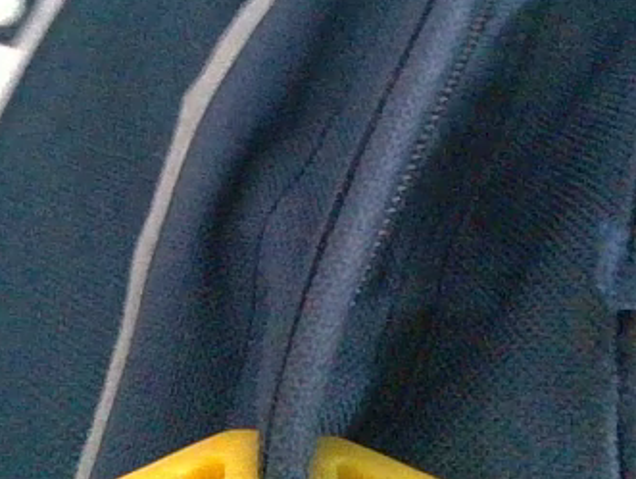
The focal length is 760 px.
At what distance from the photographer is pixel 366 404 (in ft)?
0.330

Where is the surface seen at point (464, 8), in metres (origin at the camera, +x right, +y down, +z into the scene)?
(0.018, -0.029, 0.095)

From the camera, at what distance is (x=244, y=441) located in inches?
3.48

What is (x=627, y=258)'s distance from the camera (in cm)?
8.9

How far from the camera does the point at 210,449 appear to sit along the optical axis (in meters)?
0.086

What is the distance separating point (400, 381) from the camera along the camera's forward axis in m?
0.102

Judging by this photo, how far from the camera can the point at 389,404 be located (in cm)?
10.1

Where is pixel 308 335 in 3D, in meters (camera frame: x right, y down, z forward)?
(-0.001, 0.010, 0.081)

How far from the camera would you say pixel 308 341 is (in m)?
0.080

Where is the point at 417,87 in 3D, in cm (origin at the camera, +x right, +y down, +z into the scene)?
(1.2, -1.8, 9.1)

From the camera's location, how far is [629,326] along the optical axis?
8.9cm

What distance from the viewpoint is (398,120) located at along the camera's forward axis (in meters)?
0.089
